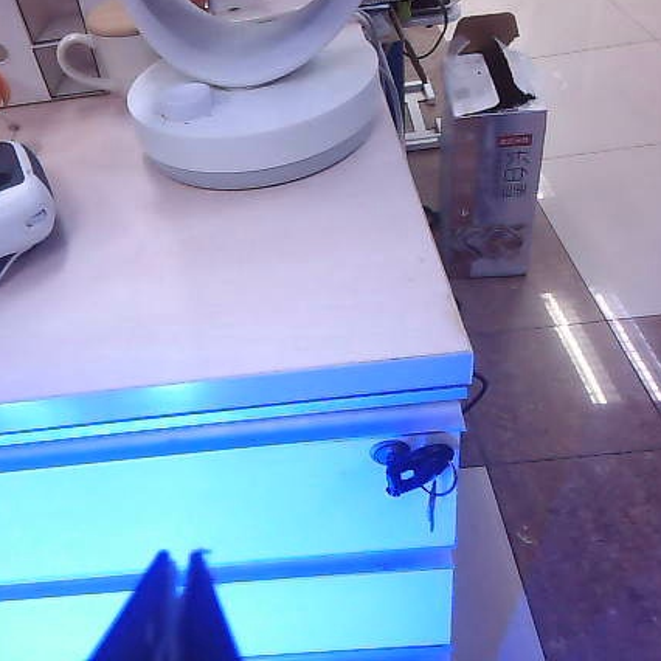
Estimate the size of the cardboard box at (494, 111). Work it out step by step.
Real size ≈ 54.5 cm
Edge pixels: (489, 275), (498, 14)
Size in pixels = √((498 − 489)² + (275 − 14)²) = 261 px
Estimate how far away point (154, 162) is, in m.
0.56
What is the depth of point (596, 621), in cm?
98.2
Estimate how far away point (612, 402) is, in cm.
125.3
